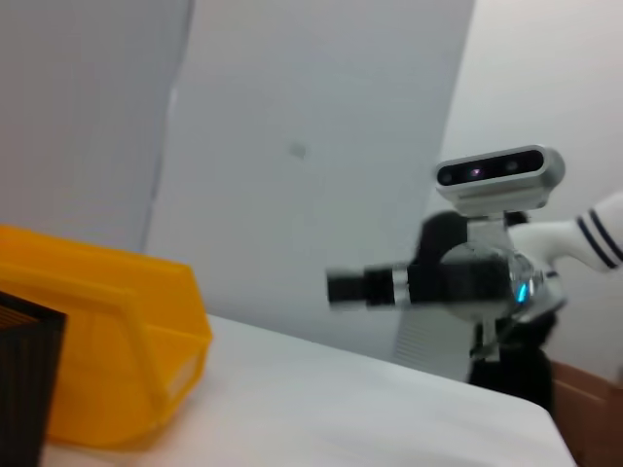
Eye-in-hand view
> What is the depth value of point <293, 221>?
89 cm
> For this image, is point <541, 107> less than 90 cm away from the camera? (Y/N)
N
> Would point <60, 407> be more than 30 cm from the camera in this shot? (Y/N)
Y
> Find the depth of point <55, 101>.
62 cm
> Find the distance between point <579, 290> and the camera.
166 cm
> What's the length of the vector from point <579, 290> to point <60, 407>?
154 cm
